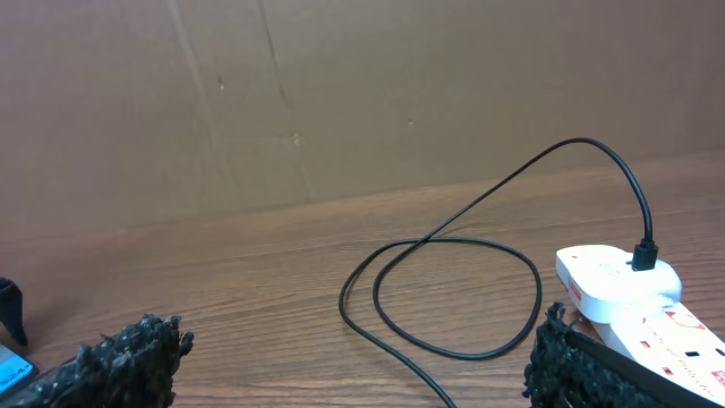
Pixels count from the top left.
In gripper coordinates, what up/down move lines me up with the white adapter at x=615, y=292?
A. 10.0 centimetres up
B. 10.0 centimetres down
B.
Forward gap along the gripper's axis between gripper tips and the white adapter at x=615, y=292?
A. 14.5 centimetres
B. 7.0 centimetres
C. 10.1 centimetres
A.
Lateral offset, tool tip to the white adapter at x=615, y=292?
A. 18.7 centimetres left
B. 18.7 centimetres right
B.
